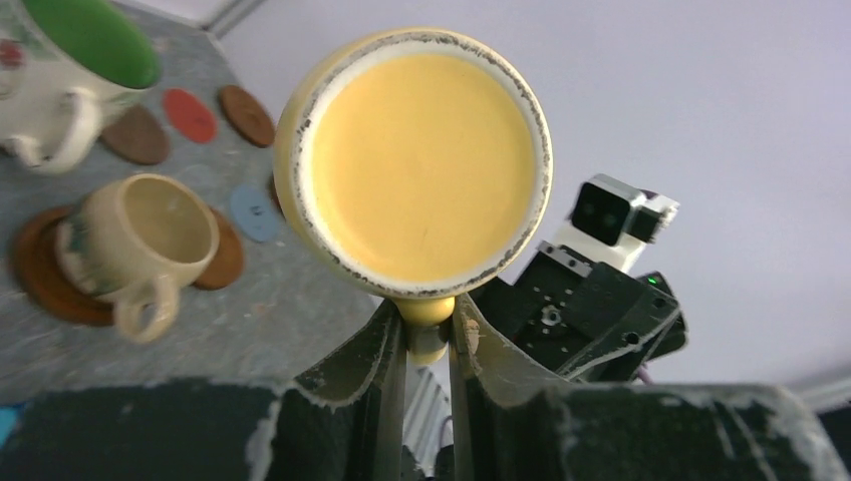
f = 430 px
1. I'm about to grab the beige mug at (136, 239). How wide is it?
0.110 m
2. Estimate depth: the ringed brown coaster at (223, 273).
0.485 m
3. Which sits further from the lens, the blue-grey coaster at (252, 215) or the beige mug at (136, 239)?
The blue-grey coaster
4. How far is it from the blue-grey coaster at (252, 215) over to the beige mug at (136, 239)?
0.282 m
